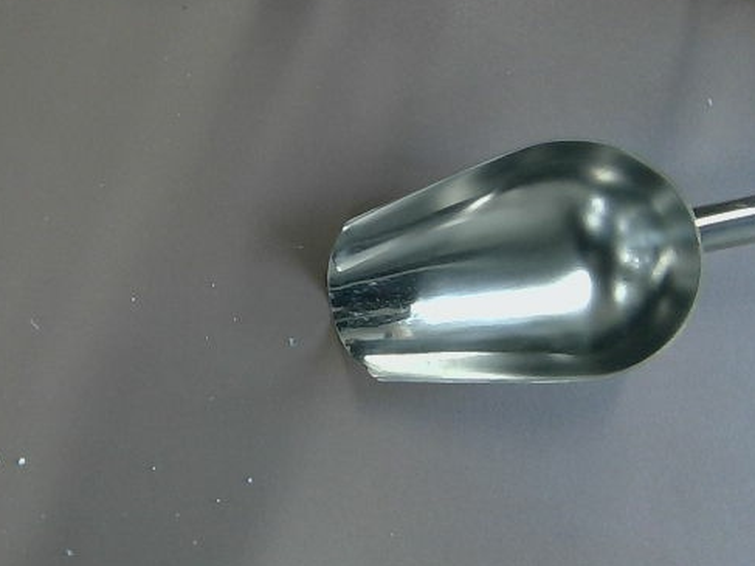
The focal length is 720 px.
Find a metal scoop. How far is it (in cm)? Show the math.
Position in the image: (543, 264)
Opposite edges: (330, 261), (699, 261)
Apparent size = 699 - 330 = 369 px
Real size: about 14.8 cm
Depth = focal length * real size / apparent size = 720 * 14.8 / 369 = 28.9 cm
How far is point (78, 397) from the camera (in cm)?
32.5
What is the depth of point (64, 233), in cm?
33.8
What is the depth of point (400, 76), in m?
0.34
